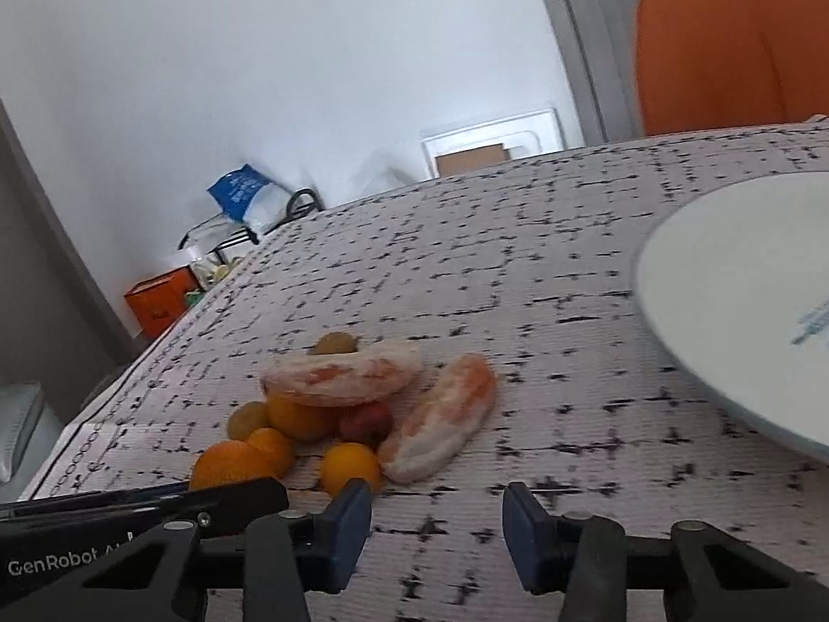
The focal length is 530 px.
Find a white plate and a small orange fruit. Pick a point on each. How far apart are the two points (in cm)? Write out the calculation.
White plate: at (822, 302), depth ≈ 19.4 cm
Small orange fruit: at (347, 461), depth ≈ 20.1 cm
Difference in the image plane ≈ 22.2 cm
Depth difference = 20.1 - 19.4 = 0.7 cm
Straight-line distance = sqrt(difference in the image plane^2 + depth difference^2) = sqrt(22.2^2 + 0.7^2) = 22.2 cm
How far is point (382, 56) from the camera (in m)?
1.536
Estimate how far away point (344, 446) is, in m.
0.207
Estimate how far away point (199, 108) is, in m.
1.782
